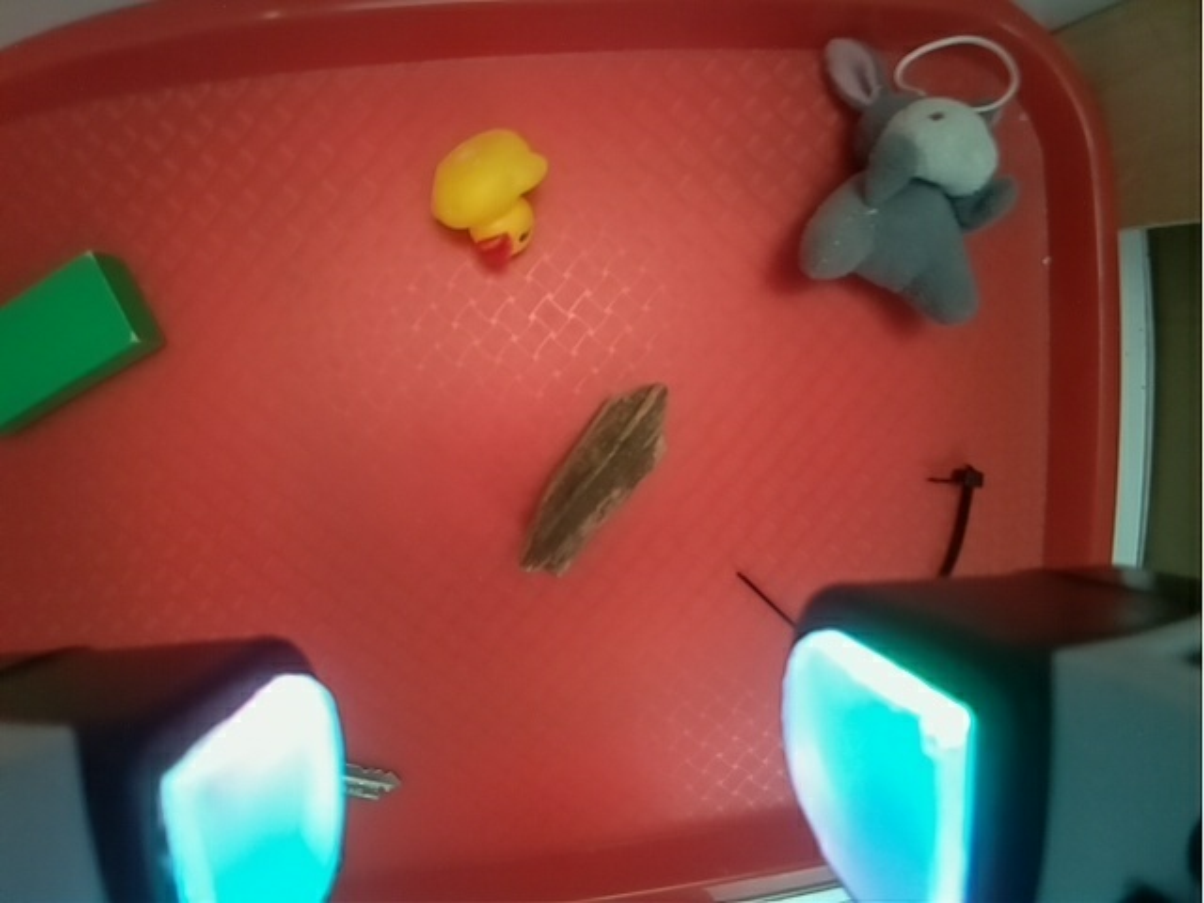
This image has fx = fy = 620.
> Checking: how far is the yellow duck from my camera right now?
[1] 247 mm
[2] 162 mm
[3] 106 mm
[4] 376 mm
[2]
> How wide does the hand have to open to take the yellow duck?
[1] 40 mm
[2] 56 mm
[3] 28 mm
[3]
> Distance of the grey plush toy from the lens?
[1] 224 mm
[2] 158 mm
[2]
